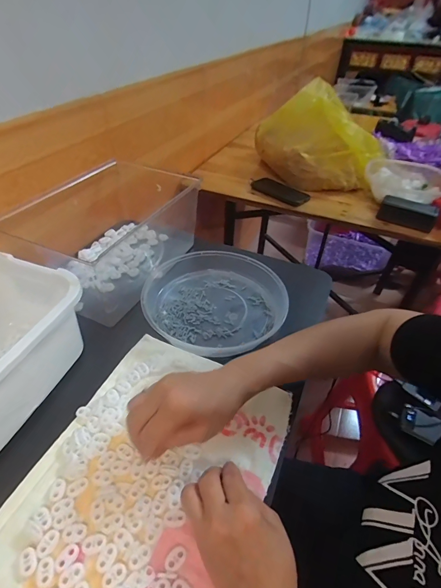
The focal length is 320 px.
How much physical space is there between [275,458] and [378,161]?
3.141 feet

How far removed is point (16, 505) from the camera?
0.336 meters

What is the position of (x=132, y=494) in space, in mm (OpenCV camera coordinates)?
(-92, 211, 341)

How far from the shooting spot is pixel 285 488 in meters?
0.483

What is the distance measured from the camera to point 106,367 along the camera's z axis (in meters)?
0.518

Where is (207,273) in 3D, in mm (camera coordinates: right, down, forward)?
(-25, -40, 625)

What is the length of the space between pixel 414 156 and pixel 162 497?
1.315m

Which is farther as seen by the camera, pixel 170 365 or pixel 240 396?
pixel 170 365

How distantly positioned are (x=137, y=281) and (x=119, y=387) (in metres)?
0.231

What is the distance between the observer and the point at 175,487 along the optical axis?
340 millimetres

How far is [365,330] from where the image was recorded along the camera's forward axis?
1.300ft

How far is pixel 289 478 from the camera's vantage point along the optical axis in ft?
1.664

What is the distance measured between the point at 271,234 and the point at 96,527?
207.2cm

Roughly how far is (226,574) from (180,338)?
0.296 metres

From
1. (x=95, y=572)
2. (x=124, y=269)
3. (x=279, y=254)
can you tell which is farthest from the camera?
(x=279, y=254)

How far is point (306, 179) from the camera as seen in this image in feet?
3.102

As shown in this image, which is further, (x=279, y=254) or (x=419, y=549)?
(x=279, y=254)

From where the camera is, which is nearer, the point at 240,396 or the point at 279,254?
the point at 240,396

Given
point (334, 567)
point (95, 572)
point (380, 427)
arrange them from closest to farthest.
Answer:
point (95, 572), point (334, 567), point (380, 427)

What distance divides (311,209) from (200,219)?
0.707 meters

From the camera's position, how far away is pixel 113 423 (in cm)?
39.5

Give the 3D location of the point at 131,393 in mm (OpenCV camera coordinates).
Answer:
(-118, 132, 428)

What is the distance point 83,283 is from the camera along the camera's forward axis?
0.580 m
